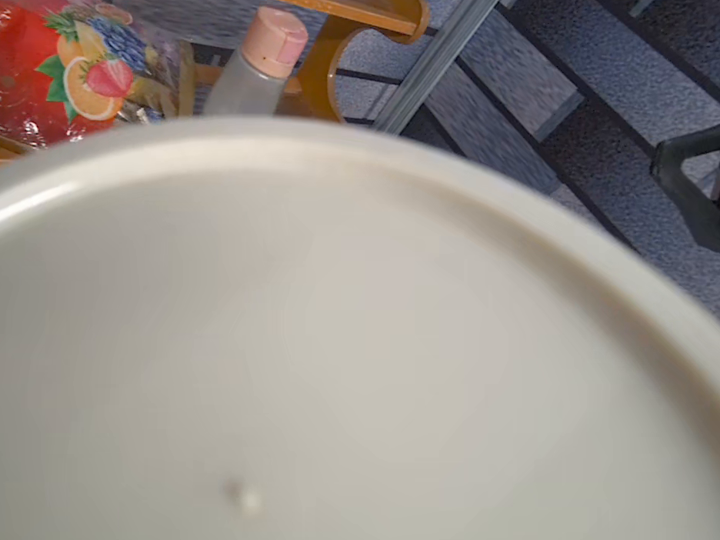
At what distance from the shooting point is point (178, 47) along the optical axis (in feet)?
1.457

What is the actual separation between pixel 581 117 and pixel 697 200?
1.910 ft

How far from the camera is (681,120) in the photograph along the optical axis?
0.754 meters

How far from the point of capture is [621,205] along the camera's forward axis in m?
0.803

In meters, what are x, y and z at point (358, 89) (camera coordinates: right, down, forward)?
(-0.012, -0.292, 0.917)

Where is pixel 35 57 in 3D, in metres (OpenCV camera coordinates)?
(-0.219, -0.136, 0.306)

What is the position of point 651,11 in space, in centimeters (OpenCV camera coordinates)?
(34.9, -30.8, 76.2)

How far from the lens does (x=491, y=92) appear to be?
0.902 metres

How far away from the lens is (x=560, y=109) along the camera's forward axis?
2.756ft

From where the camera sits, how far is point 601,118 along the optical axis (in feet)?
2.656

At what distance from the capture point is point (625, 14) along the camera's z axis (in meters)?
0.778

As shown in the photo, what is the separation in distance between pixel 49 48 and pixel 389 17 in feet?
0.991

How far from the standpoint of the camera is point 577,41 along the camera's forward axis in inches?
32.14

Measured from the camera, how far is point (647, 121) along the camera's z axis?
2.549 feet
